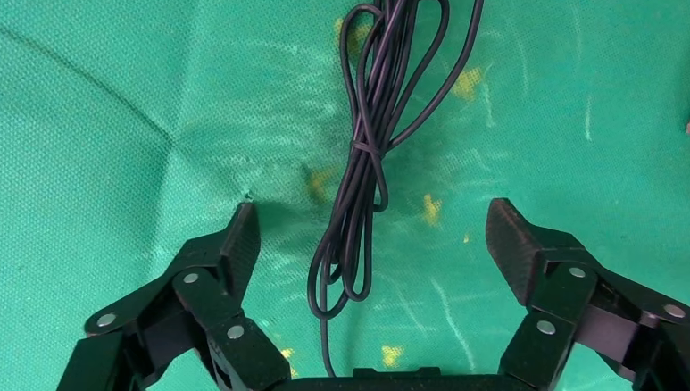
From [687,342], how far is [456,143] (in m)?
0.113

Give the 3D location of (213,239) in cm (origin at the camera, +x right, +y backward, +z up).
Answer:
(-4.1, -12.3, -1.4)

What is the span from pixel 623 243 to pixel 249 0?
229mm

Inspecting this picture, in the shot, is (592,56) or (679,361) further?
(592,56)

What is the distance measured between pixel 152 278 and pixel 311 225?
0.071 metres

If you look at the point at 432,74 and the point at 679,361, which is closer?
the point at 679,361

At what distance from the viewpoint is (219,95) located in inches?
5.96

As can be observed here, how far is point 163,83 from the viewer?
0.479 feet

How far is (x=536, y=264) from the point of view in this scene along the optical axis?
11.7 cm

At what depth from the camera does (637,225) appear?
0.216 metres

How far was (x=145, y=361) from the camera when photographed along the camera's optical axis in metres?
0.095

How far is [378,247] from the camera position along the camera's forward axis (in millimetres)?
184

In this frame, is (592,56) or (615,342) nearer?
(615,342)

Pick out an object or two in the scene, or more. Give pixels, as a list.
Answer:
- mouse cord (365,162)

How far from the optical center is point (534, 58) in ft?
0.576

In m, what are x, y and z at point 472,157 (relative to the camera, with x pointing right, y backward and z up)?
(0.060, -0.182, 0.018)

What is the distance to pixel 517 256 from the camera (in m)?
0.129

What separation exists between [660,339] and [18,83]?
8.02 inches
